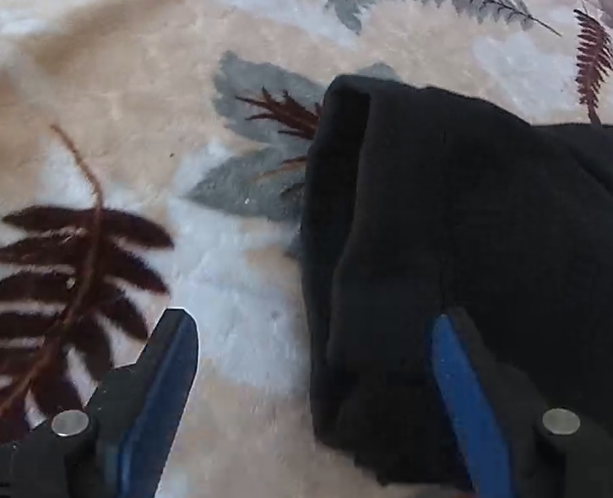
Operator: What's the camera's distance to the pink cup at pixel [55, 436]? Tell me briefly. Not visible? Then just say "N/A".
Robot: N/A
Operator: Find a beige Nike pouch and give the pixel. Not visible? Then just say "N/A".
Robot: N/A
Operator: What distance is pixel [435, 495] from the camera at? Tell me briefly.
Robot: Measured from the camera, pixel [435, 495] is 17.9 centimeters away.
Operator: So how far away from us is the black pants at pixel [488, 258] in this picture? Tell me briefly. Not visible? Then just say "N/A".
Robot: The range from the camera to the black pants at pixel [488, 258] is 18.7 centimeters.
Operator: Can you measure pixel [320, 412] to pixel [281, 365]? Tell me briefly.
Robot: distance from pixel [320, 412] to pixel [281, 365] is roughly 2.1 centimeters
